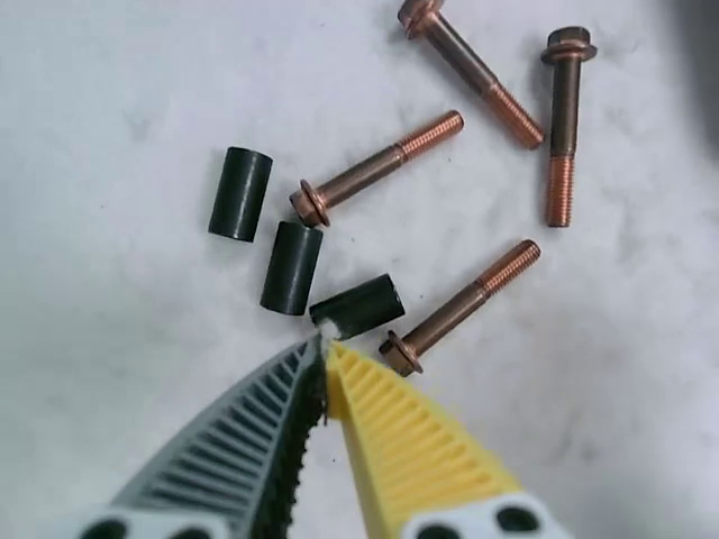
Camera distance of the black sleeve at pixel (357, 307)? Give it in centimetres. Answer in JSON. Answer: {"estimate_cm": 18}
which is nearer, the spot at pixel (102, 129) or the spot at pixel (403, 431)
Answer in JSON. Answer: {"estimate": "spot at pixel (403, 431)"}
Measure the spot at pixel (87, 135) to the black sleeve at pixel (357, 307), straight line. Give it in centimetres. Answer in JSON. Answer: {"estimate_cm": 12}
Based on this photo, what's the distance between the spot at pixel (466, 110) and the spot at pixel (403, 431)? Give it in centimetres. Answer in JSON. Answer: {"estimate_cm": 13}
